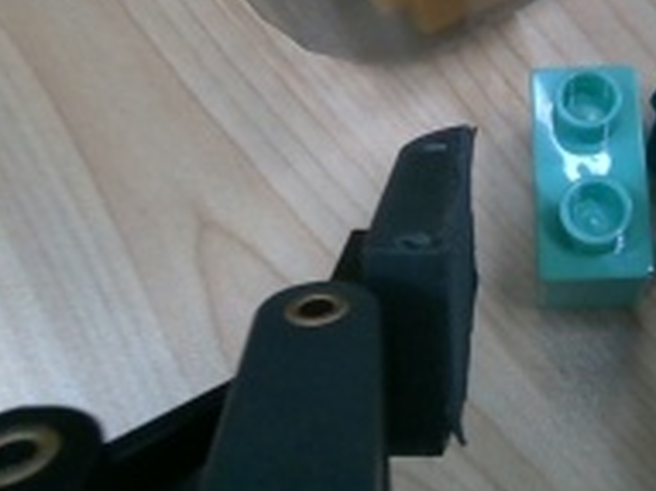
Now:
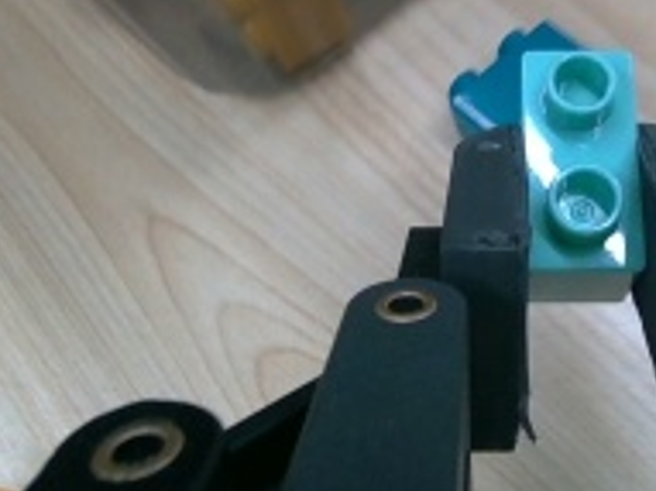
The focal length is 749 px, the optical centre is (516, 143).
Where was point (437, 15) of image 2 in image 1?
out of view
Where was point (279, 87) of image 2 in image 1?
[407, 54]
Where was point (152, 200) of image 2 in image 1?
[207, 196]
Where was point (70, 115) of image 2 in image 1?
[100, 46]
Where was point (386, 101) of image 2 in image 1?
hidden
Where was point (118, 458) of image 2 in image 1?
on the gripper
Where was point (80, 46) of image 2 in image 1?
out of view
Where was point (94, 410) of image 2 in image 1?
out of view
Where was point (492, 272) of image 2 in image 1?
on the gripper
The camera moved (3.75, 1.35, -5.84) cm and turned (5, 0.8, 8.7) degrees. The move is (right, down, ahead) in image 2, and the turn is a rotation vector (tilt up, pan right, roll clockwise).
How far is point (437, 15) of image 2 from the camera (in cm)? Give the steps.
In image 1: out of view, so can't triangulate
Depth ≈ 19.9 cm
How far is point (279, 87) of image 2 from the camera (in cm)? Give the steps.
In image 1: (407, 54)
Lens distortion: small
Without the rotation = (407, 54) rotated by (-5, -0.8, -8.7) degrees = (390, 138)
Disparity in x = 390 - 279 = 111 px
Pixels from centre = 390 - 516 = -126 px
Depth = (focal length × move right - pixels from centre × move ahead) / disparity = (749 × 3.75 - (-126) × (-5.84)) / 111 = (2808.75 - 735.84) / 111 = 2072.91 / 111 = 18.7 cm
